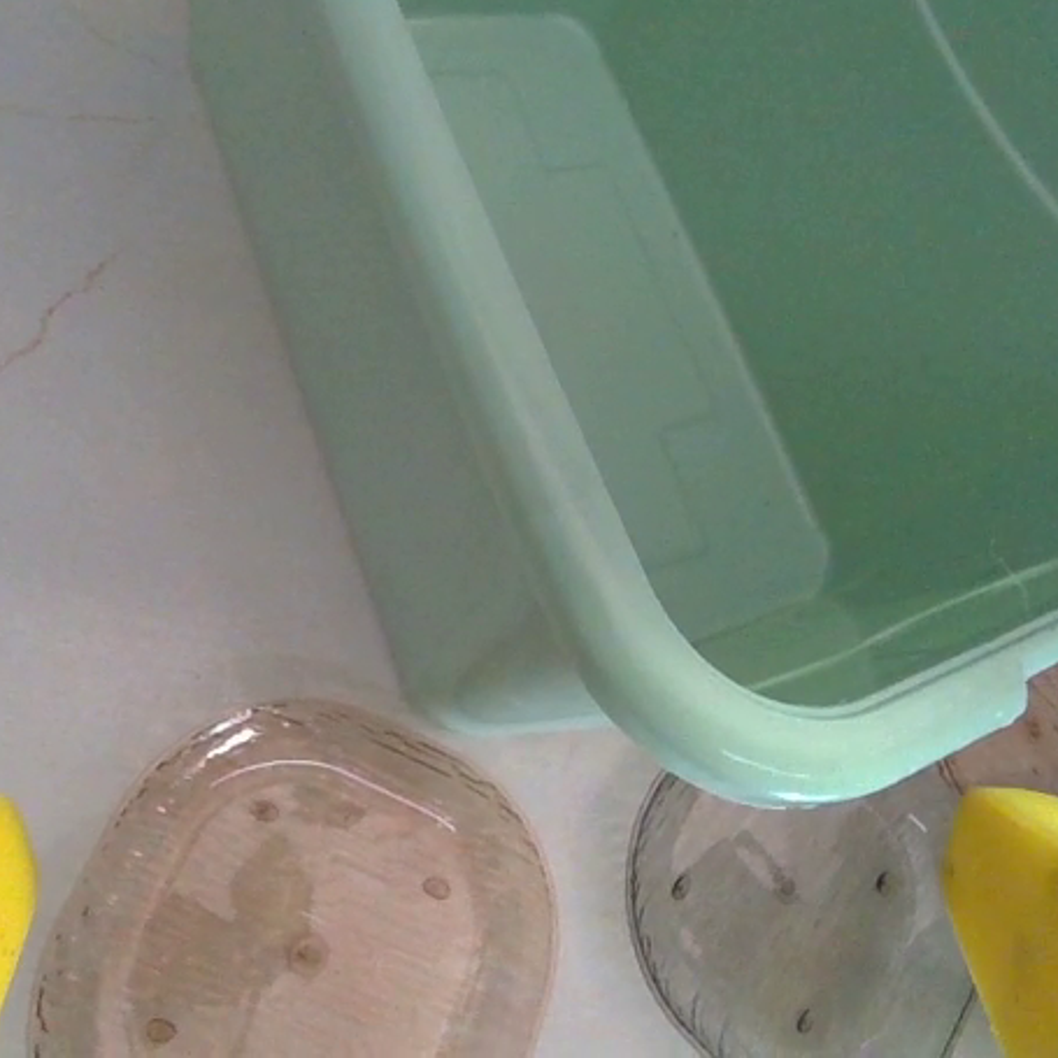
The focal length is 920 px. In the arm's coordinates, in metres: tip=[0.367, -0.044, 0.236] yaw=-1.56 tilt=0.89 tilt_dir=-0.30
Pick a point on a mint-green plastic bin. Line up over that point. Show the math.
Mint-green plastic bin: pixel (745, 296)
Where the gripper would land: (240, 862)
Gap right in the picture ≈ 0.199 m
Gap up in the picture ≈ 0.234 m
Picture right, in the arm's axes = (cos(yaw), sin(yaw)) = (cos(-1.56), sin(-1.56)) = (0.011, -1.000)
Picture up, in the arm's axes = (-sin(yaw), cos(yaw)) = (1.000, 0.011)
Move = gap right · picture right + gap up · picture up = 0.199 · (0.011, -1.000) + 0.234 · (1.000, 0.011) = (0.236, -0.196) m
Target = tip + move = (0.367, -0.044) + (0.236, -0.196) = (0.603, -0.240) m
Length of the move = √(0.236² + (-0.196)²) = 0.307 m
Lined up before the move (within 0.02 m)? 0.307 ≥ 0.02, so no
